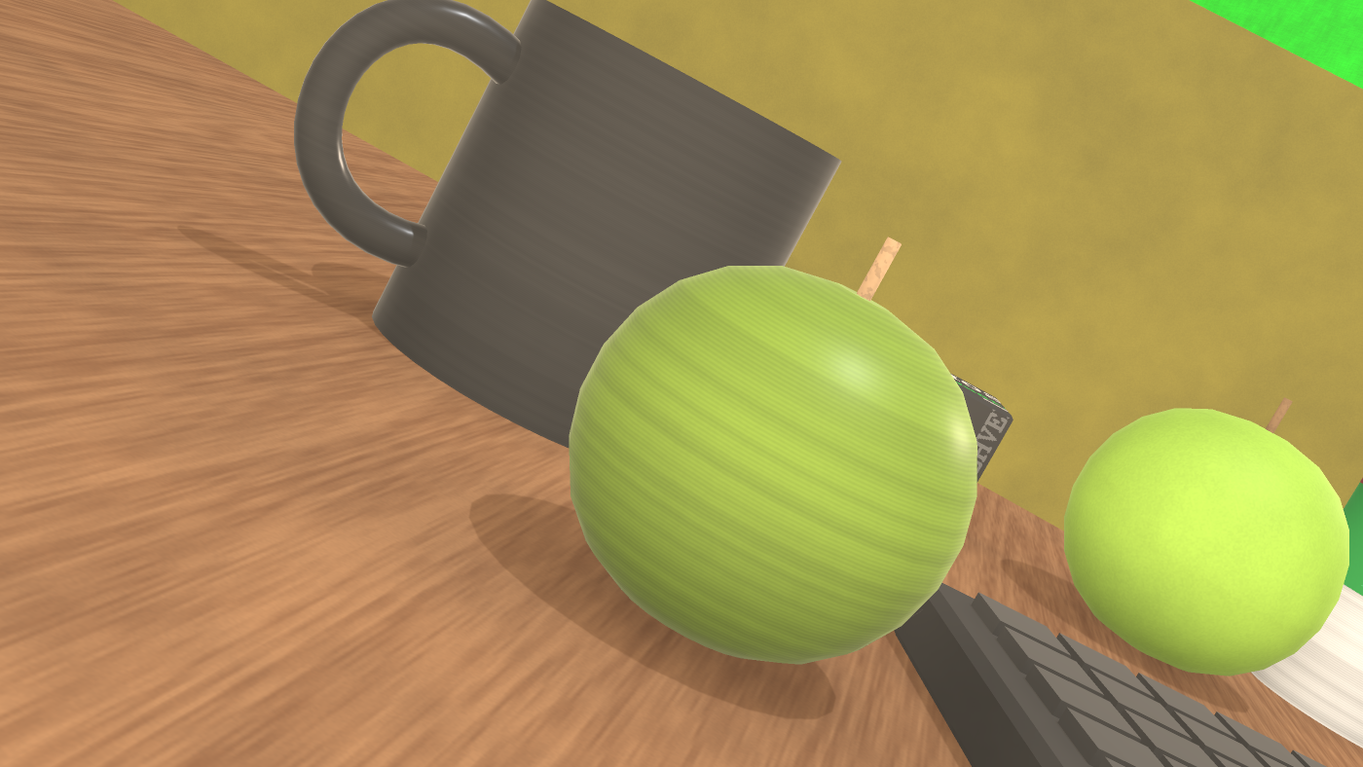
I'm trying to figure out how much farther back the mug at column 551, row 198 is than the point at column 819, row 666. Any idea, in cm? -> 4.9
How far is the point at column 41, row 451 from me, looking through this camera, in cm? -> 20.3
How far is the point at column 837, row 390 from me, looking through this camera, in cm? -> 23.8
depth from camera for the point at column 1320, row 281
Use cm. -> 86.3
